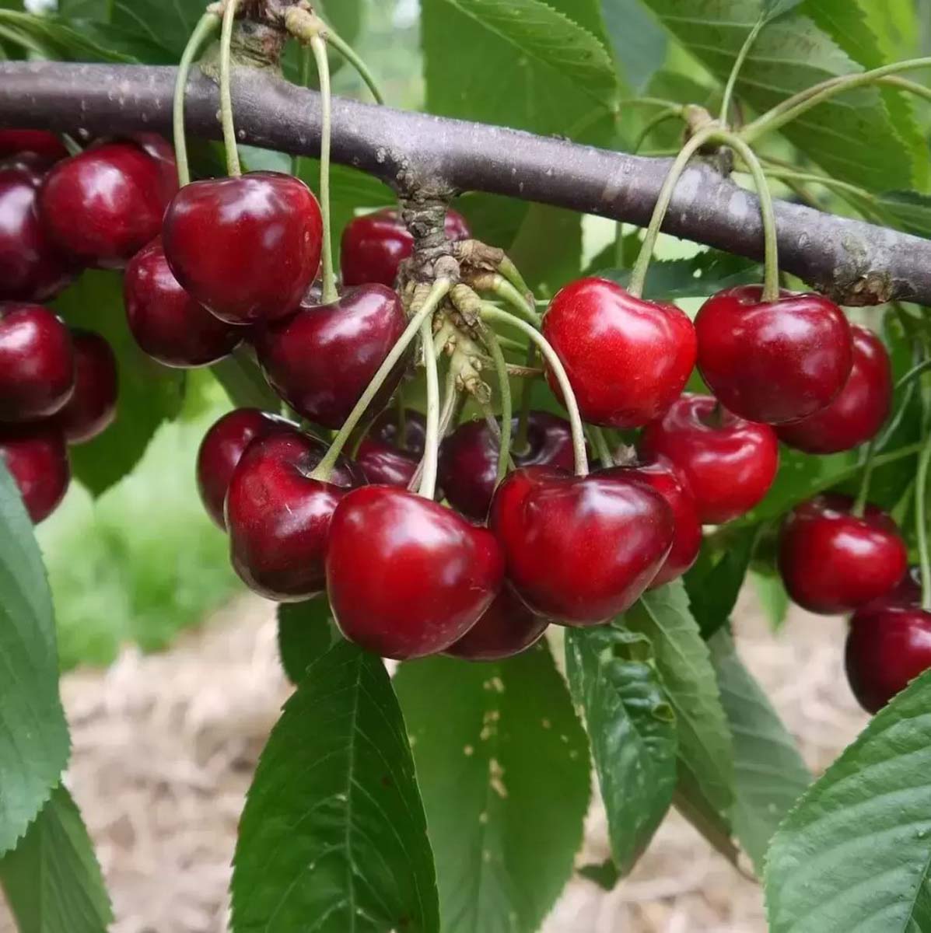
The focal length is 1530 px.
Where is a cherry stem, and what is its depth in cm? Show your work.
Location: (382, 376)
Endpoints: (314, 479), (445, 279)
Apparent span = √((445 - 314)² + (479 - 279)²) = 239 px
Actual span ≈ 3.4 cm
Depth = focal length · actual span / apparent span = 1530 · 3.4 / 239 = 21.8 cm
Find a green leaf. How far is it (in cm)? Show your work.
Location: (625, 732)
Endpoints: (607, 626), (628, 871)
Apparent span = √((628 - 607)² + (871 - 626)²) = 246 px
Actual span ≈ 4.4 cm
Depth = focal length · actual span / apparent span = 1530 · 4.4 / 246 = 27.4 cm
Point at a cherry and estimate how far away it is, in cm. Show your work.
Location: (580, 539)
Endpoints: (489, 524), (666, 554)
Apparent span = √((666 - 489)² + (554 - 524)²) = 180 px
Actual span ≈ 2.5 cm
Depth = focal length · actual span / apparent span = 1530 · 2.5 / 180 = 21.2 cm
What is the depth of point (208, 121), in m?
0.254
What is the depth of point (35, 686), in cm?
23.5
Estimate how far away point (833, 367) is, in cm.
23.2
